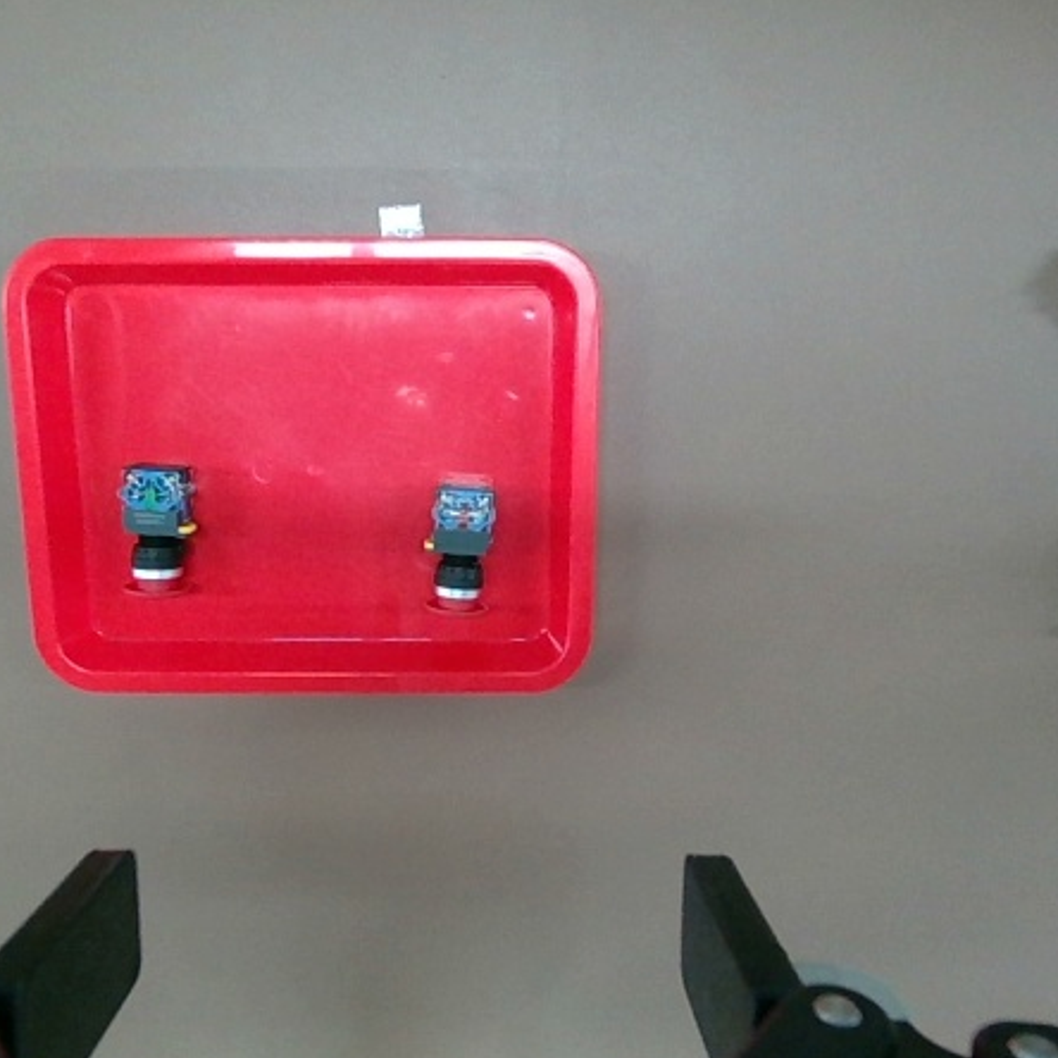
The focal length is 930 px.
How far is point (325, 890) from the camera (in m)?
0.61
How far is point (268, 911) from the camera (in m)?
0.61
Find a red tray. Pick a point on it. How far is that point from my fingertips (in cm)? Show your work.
Where the fingertips would meet: pixel (414, 874), depth: about 16.4 cm
Red tray: pixel (310, 396), depth: about 54.6 cm
Ahead = object depth - fingertip depth = 54.6 - 16.4 = 38.2 cm
Right of the fingertips: about -8.5 cm
Down from the fingertips: about -13.8 cm
Total distance = sqrt(ahead^2 + right^2 + down^2) = sqrt(38.2^2 + (-8.5)^2 + (-13.8)^2) = 41.5 cm
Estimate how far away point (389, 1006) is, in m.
0.63
